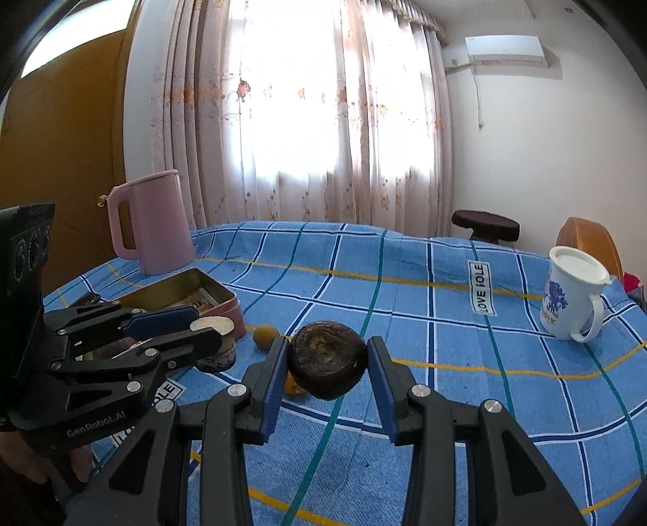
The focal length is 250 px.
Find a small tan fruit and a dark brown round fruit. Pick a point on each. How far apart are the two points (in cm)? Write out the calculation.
Small tan fruit: at (265, 336), depth ≈ 23.6 cm
Dark brown round fruit: at (327, 360), depth ≈ 10.9 cm
Difference across the image ≈ 6.4 cm
Depth difference = 23.6 - 10.9 = 12.7 cm
Distance = √(difference across the image² + depth difference²) = √(6.4² + 12.7²) = 14.2 cm
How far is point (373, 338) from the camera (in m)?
0.113
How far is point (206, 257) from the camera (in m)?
0.505
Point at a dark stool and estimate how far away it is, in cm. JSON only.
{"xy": [485, 224], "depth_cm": 158.1}
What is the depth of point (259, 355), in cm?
23.8
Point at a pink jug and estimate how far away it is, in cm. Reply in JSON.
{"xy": [151, 222], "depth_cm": 41.3}
